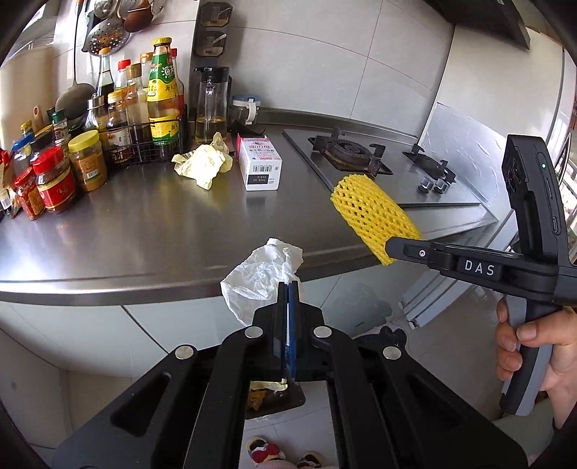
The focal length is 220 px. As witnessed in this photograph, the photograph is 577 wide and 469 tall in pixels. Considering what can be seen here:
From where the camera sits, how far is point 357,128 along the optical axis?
2.642 ft

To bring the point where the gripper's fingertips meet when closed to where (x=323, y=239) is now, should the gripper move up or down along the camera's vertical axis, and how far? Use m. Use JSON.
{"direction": "up", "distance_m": 0.025}

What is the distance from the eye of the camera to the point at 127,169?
1.225 ft

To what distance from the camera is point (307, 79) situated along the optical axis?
62.9cm

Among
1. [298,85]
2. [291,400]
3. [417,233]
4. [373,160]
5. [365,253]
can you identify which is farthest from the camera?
[298,85]

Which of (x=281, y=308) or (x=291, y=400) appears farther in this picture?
(x=291, y=400)

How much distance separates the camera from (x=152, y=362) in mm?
484

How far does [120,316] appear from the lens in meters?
0.275

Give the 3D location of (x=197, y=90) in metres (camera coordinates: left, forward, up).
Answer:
(0.269, 0.519, 0.418)

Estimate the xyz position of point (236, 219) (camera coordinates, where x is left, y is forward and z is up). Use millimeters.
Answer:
(77, 321, 19)

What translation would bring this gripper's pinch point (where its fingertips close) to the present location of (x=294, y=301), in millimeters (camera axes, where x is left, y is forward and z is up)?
(-3, -24, 1)

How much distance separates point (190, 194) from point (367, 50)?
79.9 centimetres

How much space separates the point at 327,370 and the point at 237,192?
342 millimetres

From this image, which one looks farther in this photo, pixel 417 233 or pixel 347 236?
pixel 347 236

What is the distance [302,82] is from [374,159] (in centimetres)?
40.0

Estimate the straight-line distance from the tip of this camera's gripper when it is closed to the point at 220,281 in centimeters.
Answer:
14.1

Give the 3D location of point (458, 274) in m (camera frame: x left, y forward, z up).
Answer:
(-0.098, 0.100, -0.024)

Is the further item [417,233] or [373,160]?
[373,160]

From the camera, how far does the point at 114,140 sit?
0.323 metres

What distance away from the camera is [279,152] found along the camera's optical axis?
1.720 ft

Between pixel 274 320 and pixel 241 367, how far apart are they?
0.034m

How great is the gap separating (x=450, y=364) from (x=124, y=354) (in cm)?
162.3

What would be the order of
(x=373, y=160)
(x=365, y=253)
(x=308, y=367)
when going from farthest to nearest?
(x=373, y=160) → (x=365, y=253) → (x=308, y=367)

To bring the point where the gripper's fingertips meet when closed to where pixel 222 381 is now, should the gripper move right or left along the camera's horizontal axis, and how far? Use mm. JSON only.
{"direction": "left", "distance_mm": 20}

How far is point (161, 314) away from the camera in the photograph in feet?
0.995

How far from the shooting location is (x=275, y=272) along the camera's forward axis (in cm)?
14.3

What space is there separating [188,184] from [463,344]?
177.7cm
